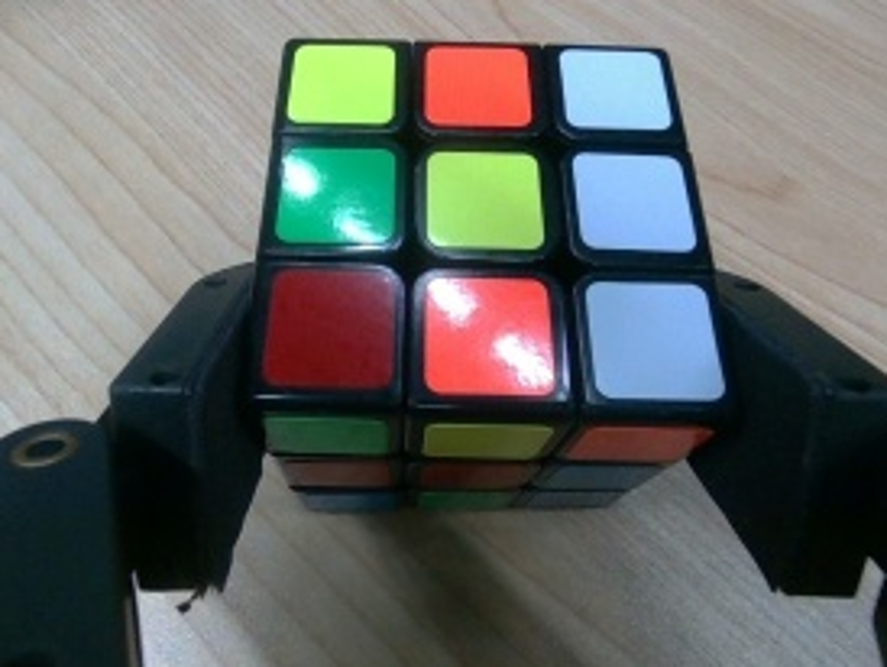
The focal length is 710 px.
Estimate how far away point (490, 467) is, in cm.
8.4
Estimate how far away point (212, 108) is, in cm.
16.8
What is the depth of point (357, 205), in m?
0.077
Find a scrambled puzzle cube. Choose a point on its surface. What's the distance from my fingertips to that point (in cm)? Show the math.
Where the fingertips would meet: pixel (456, 325), depth: about 11.2 cm
Scrambled puzzle cube: pixel (490, 370), depth: about 6.9 cm
Ahead = object depth - fingertip depth = 6.9 - 11.2 = -4.3 cm
Right of the fingertips: about 0.0 cm
Down from the fingertips: about 0.2 cm
Distance = sqrt(ahead^2 + right^2 + down^2) = sqrt((-4.3)^2 + 0.0^2 + 0.2^2) = 4.3 cm
